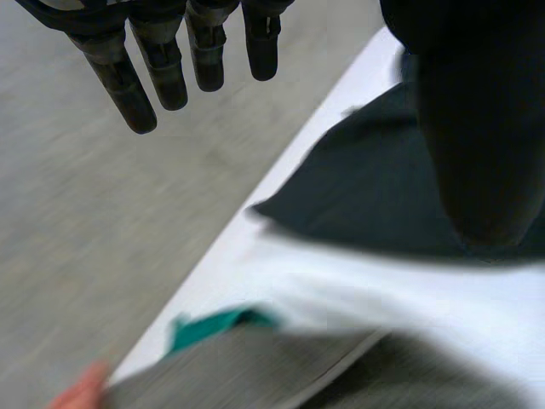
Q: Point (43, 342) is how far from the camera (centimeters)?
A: about 54.7 centimeters
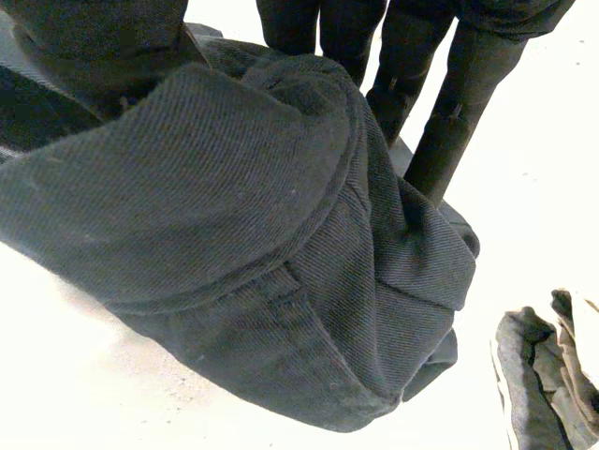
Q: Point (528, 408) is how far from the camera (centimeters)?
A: about 27.5 centimeters
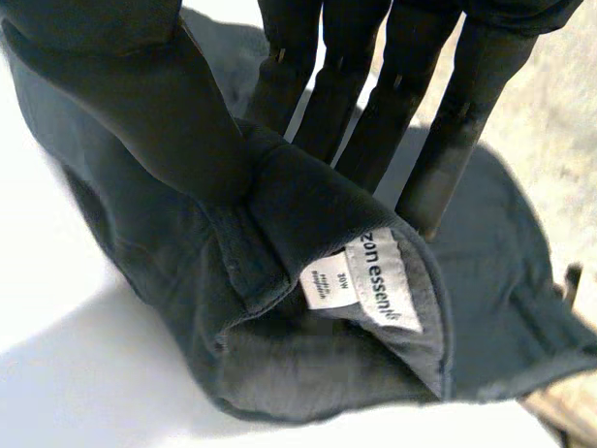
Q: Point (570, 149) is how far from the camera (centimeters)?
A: about 63.3 centimeters
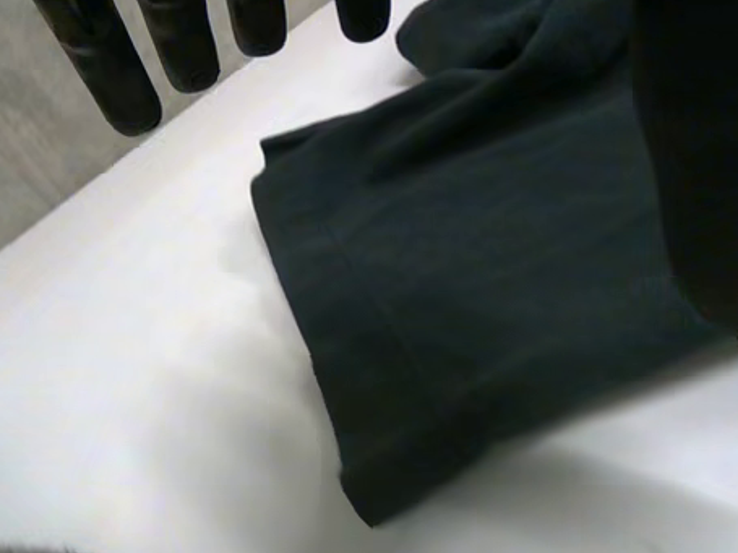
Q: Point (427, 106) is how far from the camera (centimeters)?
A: about 31.5 centimeters
